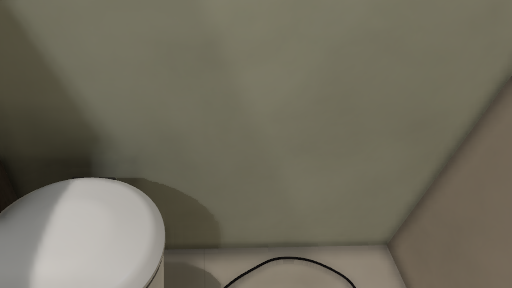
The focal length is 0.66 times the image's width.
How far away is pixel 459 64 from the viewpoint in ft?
2.041

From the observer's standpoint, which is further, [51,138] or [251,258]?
[251,258]

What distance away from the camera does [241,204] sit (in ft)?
2.661

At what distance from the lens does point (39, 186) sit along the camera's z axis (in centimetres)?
69.1

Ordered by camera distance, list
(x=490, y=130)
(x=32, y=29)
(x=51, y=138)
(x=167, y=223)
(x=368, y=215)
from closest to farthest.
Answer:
(x=32, y=29), (x=51, y=138), (x=490, y=130), (x=167, y=223), (x=368, y=215)

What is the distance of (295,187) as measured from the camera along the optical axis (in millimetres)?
795

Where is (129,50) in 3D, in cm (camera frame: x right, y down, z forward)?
(-19.4, -14.4, 52.7)

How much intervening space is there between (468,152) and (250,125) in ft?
1.591

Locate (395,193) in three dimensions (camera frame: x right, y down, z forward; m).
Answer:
(0.350, 0.124, 0.859)

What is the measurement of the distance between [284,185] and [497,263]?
443 millimetres

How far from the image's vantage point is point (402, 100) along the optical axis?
0.661m

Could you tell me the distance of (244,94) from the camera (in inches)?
23.88

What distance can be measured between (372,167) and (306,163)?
16.1 cm

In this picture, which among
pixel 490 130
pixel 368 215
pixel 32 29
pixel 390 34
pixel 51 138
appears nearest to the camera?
pixel 32 29

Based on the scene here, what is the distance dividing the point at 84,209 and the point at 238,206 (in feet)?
1.255

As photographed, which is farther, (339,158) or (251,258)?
(251,258)

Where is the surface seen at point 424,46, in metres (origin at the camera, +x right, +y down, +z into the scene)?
(0.289, -0.167, 0.588)

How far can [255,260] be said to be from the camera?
0.915 m

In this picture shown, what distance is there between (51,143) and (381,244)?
0.896 metres

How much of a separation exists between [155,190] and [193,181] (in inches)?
3.36

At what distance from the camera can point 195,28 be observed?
517 mm

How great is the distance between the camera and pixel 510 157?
0.650m

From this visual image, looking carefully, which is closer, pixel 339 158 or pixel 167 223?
pixel 339 158
